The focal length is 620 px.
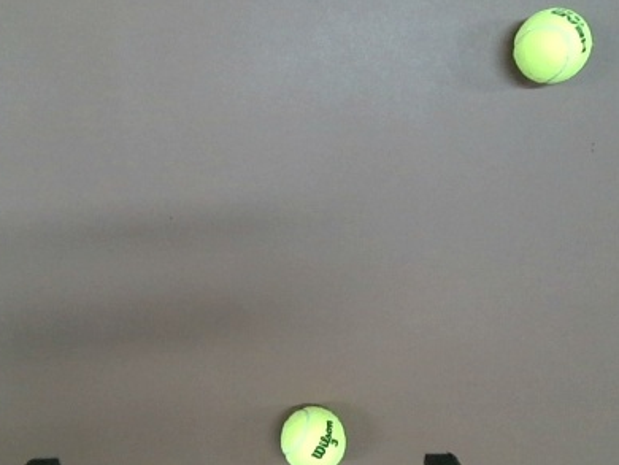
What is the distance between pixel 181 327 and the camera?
649 mm

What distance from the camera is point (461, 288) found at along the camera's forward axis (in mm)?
650

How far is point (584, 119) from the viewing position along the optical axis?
2.040 feet

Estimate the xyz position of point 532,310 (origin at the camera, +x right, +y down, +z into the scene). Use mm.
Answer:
(235, 83, 657)

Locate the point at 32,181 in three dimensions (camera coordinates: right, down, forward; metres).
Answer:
(-0.283, -0.052, 0.614)

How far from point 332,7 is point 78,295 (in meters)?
0.392

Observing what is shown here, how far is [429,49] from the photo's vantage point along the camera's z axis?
60.4 centimetres

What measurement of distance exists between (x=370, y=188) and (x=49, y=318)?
365 mm

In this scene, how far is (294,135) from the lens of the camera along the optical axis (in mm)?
615

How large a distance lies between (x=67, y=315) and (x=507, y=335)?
0.469 meters

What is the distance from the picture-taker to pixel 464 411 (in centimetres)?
67.7

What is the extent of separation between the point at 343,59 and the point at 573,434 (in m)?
0.478

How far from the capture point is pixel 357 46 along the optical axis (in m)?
0.601

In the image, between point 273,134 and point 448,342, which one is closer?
point 273,134

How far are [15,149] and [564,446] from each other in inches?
26.35

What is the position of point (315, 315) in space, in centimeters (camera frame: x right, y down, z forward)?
(0.5, 8.7, 65.1)

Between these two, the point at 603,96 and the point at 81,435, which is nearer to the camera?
the point at 603,96

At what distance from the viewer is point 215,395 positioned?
0.664 metres

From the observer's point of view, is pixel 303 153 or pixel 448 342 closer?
pixel 303 153

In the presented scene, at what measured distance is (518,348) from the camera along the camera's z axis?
2.182 ft

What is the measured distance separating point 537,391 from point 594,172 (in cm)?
24.2
